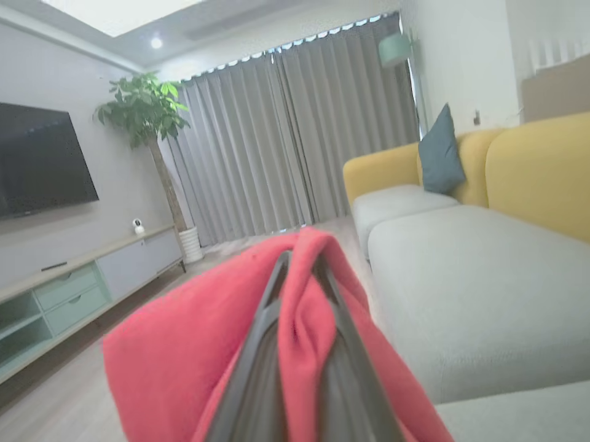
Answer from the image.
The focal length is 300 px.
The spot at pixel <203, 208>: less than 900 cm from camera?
Yes.
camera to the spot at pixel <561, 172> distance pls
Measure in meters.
About 0.916 m.
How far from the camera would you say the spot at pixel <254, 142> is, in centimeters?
About 373.4 cm.
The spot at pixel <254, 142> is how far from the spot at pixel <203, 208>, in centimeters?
About 109.0 cm.
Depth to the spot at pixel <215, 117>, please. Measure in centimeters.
About 375.0 cm.
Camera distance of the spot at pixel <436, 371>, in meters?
About 0.553 m.
